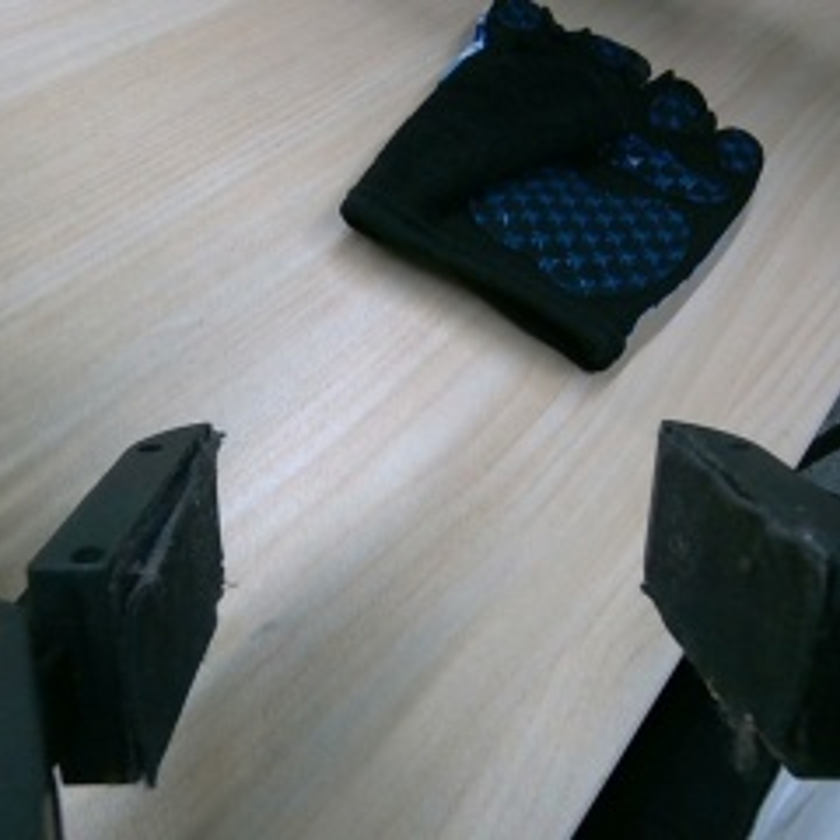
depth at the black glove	0.192 m.
